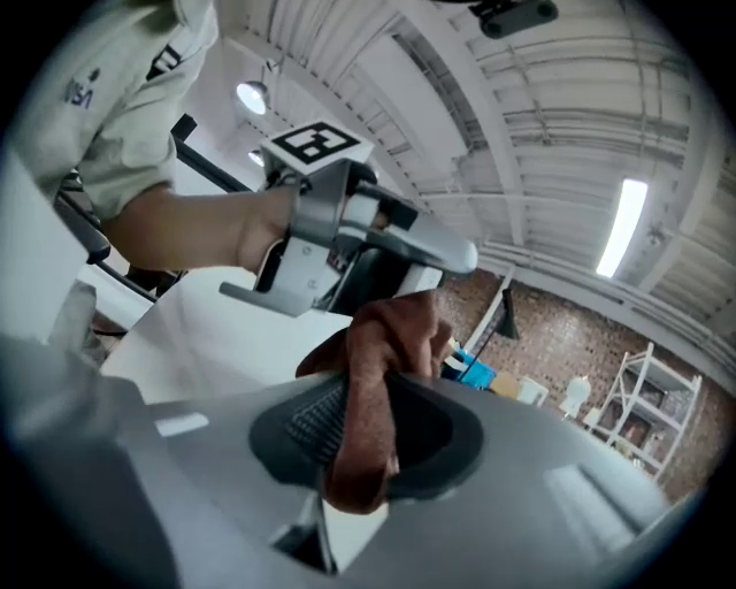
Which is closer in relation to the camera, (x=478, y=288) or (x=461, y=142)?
(x=461, y=142)

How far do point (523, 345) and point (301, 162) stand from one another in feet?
9.927

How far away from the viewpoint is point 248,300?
0.318 feet

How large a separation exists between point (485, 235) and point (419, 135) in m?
2.052

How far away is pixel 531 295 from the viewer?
212.0cm

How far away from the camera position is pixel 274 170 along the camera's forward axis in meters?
0.112

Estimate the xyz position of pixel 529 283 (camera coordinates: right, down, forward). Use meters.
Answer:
(2.541, -0.057, 2.189)

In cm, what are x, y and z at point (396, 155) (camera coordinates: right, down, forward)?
(44.4, -221.4, 250.5)

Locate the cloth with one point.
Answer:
(378, 345)

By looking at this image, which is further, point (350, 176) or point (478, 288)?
point (478, 288)

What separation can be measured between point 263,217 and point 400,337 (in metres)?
0.122

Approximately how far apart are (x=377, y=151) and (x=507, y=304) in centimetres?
296.3

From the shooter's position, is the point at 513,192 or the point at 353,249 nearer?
the point at 353,249

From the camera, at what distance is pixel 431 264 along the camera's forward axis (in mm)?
120

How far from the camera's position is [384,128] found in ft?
6.724

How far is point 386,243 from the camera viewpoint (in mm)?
114

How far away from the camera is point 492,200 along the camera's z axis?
6.812 ft

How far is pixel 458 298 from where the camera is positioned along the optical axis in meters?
3.006
